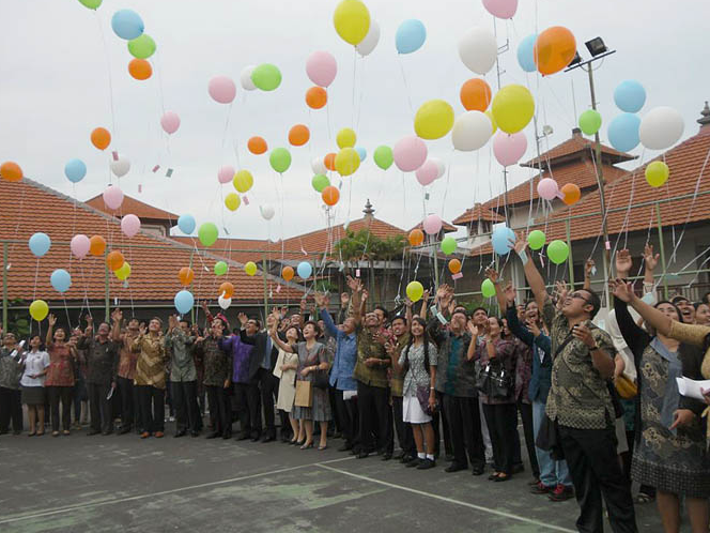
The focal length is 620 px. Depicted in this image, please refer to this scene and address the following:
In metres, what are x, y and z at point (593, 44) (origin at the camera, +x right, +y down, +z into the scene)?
(4.39, -4.07, 11.44)

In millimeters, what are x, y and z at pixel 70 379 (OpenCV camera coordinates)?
(-4475, 1772, 9721)

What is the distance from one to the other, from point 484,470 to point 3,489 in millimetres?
4811

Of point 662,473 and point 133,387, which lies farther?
point 133,387

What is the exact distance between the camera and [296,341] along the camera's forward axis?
8588 millimetres

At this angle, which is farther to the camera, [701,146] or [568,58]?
[701,146]

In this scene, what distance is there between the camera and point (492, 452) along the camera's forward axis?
252 inches

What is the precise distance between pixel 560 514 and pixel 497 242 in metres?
5.52

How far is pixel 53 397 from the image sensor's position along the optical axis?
31.9 feet

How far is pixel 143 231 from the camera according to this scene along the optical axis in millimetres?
17184

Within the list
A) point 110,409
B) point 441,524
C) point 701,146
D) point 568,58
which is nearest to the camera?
point 441,524

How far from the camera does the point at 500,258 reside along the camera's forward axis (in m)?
16.8

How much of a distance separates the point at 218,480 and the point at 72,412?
7.52m

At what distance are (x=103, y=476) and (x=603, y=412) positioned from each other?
16.9 feet

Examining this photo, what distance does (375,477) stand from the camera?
6.09 meters

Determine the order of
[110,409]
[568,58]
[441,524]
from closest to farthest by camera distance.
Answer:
[441,524] → [568,58] → [110,409]

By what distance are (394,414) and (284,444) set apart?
1862 mm

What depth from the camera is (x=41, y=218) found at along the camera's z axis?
51.7 feet

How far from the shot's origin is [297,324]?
9.07 meters

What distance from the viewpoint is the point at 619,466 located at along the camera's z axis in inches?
153

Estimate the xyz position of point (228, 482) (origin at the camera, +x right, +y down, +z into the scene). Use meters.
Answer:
(-1.24, 2.11, 6.07)

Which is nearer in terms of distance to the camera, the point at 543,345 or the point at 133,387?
the point at 543,345

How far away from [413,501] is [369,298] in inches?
466
